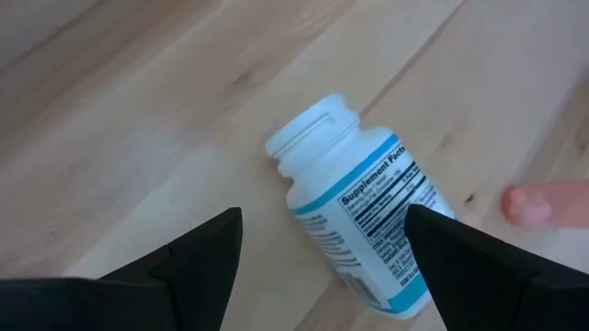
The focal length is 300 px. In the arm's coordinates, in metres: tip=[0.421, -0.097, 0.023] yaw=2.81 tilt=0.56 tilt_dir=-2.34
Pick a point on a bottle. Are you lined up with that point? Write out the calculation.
Bottle: pixel (351, 166)
Where the gripper would land: (324, 220)
Error right in the picture ≈ 0.005 m
Error up in the picture ≈ 0.019 m
Picture right, in the arm's axes = (cos(yaw), sin(yaw)) = (cos(2.81), sin(2.81)) = (-0.946, 0.326)
Picture up, in the arm's axes = (-sin(yaw), cos(yaw)) = (-0.326, -0.946)
Move = error right × picture right + error up × picture up = 0.005 × (-0.946, 0.326) + 0.019 × (-0.326, -0.946) = (-0.011, -0.016) m
Target = tip + move = (0.421, -0.097) + (-0.011, -0.016) = (0.410, -0.113) m
Length of the move = √((-0.011)² + (-0.016)²) = 0.019 m
Lined up (within 0.02 m)? 0.019 < 0.02, so yes
